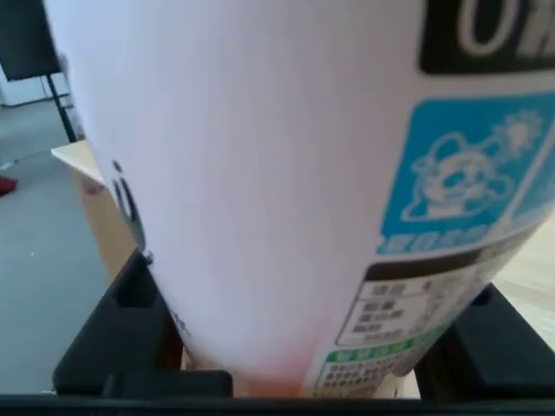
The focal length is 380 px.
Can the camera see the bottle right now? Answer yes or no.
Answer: yes
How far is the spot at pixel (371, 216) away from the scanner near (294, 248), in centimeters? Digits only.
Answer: no scanner in this image
